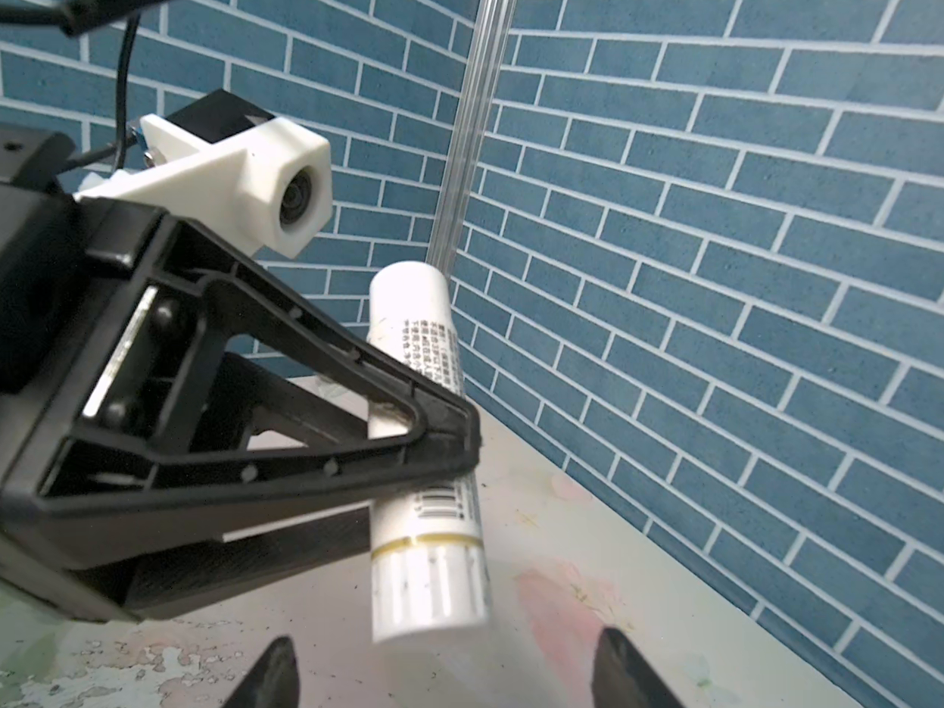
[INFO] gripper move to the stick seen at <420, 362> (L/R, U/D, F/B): Left 0.3 centimeters, up 3.1 centimeters, forward 5.3 centimeters.
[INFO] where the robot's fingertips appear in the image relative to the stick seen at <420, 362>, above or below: Below.
